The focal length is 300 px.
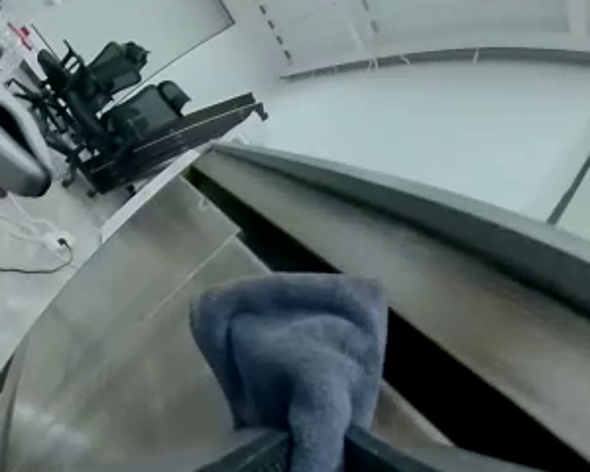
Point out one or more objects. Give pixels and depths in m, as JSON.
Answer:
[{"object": "cloth", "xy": [288, 351], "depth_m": 0.102}]

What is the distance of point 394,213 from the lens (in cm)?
17.4

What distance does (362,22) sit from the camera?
7.724 feet

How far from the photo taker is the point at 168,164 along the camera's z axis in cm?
259.2

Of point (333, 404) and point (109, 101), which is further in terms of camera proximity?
point (109, 101)

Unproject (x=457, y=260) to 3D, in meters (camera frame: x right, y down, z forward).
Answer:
(0.077, 0.010, 0.128)

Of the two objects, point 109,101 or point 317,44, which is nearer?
point 109,101

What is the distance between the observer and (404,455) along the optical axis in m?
0.067

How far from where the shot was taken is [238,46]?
356.7 cm

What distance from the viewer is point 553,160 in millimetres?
806

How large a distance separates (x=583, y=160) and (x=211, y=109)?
2.740 m

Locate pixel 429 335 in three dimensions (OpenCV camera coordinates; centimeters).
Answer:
(5.6, 4.0, 10.9)

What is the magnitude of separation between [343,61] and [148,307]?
322.7 cm

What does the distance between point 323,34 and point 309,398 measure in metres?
3.675

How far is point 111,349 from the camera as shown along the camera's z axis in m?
0.248

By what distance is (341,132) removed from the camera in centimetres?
175.0

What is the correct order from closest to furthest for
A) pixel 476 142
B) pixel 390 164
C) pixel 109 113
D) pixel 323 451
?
pixel 323 451, pixel 476 142, pixel 390 164, pixel 109 113

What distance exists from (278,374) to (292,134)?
221.3 centimetres
